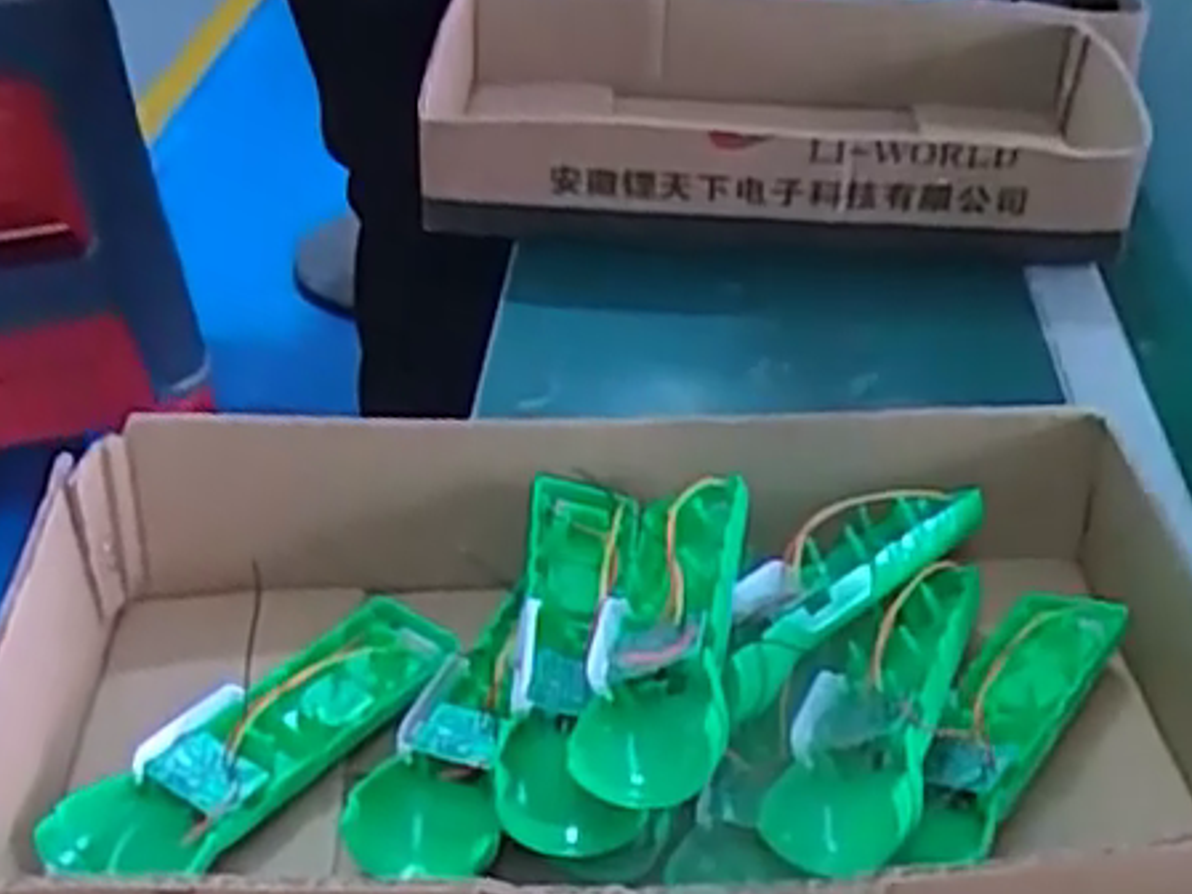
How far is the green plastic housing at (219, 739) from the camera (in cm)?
52.4
